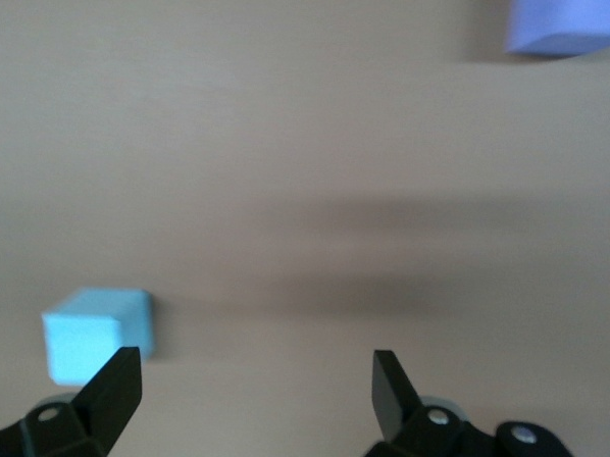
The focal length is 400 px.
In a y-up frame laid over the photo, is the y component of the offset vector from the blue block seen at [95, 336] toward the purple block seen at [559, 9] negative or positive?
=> Positive.
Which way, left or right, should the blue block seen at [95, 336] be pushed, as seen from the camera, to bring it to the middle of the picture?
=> Right.
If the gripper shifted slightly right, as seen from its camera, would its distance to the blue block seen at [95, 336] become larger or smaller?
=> Larger.
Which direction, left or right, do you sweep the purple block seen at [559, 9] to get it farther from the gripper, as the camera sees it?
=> Right.
